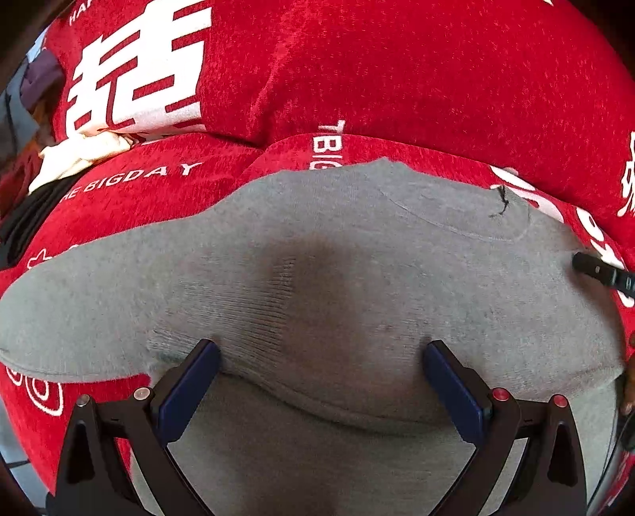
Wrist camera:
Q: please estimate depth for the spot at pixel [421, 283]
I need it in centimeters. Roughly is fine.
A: 14
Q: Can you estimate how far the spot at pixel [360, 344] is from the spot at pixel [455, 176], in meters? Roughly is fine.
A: 0.22
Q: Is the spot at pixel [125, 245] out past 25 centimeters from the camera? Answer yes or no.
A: no
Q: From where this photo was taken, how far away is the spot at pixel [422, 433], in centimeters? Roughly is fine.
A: 9
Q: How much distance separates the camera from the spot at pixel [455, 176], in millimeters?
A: 227
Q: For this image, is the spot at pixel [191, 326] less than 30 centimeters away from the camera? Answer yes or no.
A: yes
